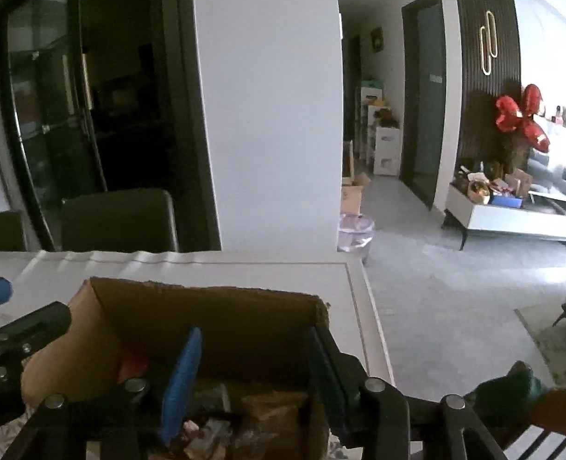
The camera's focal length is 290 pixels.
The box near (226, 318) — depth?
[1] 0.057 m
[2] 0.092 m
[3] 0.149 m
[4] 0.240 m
[4] 0.240 m

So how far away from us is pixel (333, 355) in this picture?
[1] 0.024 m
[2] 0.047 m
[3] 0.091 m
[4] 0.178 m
[3] 0.091 m

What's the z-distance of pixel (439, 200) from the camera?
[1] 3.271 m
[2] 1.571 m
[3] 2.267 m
[3] 2.267 m

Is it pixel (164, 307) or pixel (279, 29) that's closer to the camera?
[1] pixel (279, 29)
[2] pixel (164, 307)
[2] pixel (164, 307)

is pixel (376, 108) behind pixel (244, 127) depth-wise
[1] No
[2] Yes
[2] Yes

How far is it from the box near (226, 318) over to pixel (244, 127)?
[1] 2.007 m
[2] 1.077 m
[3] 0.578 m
[2] 1.077 m

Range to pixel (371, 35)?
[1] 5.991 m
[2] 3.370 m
[2] 3.370 m

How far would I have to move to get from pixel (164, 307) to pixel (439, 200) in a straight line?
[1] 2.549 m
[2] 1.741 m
[1] 2.549 m

